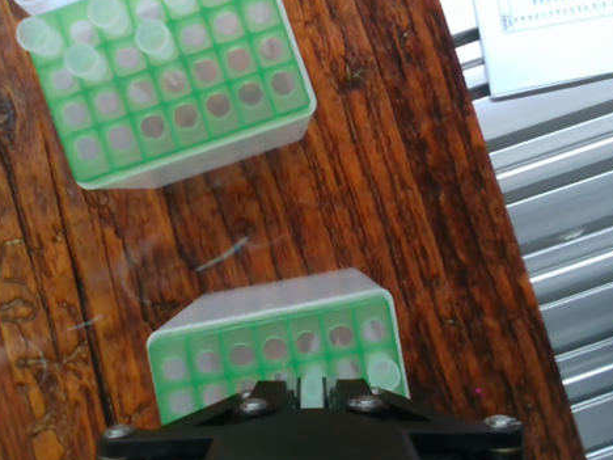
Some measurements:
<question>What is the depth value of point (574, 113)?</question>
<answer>42.8 centimeters</answer>
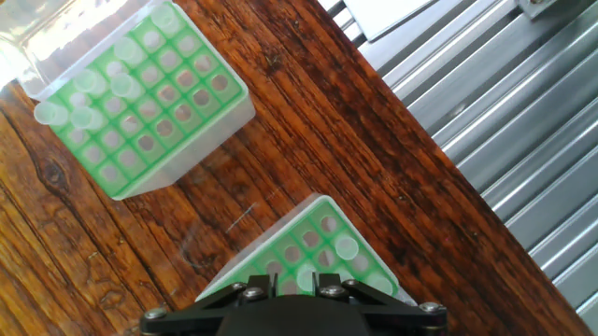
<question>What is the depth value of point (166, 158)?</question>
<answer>30.1 centimeters</answer>
